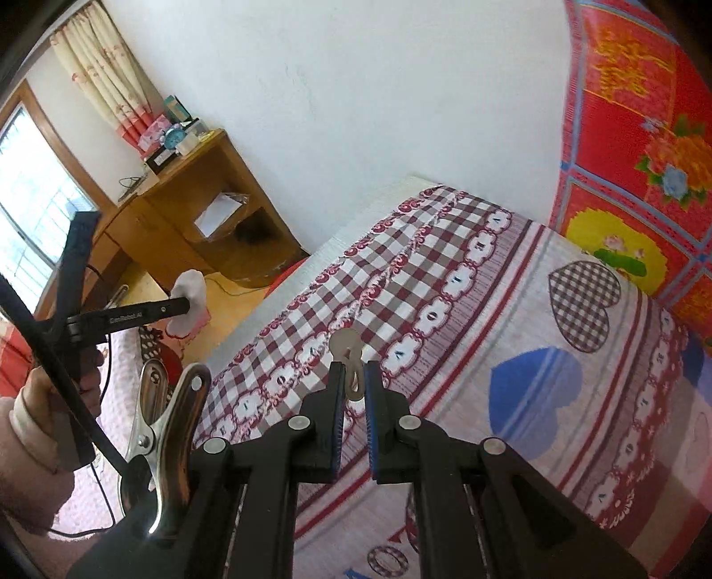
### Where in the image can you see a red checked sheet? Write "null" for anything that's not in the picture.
<445, 311>

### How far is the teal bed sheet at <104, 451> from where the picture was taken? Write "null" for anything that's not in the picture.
null

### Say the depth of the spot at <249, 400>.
0.202m

